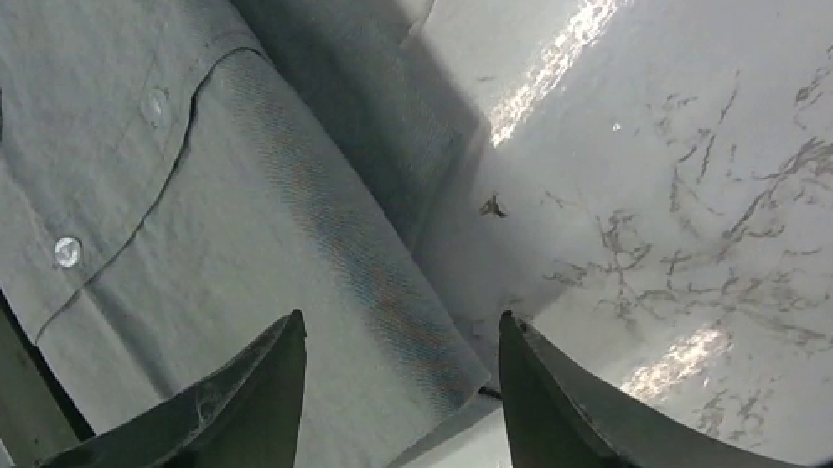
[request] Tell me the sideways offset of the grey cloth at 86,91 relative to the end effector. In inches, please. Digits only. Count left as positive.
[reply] +4.4
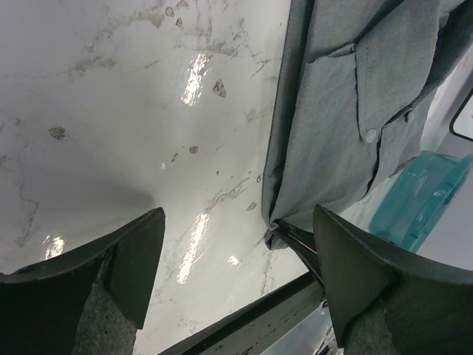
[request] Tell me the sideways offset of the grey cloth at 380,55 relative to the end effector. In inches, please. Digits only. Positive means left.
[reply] -3.9
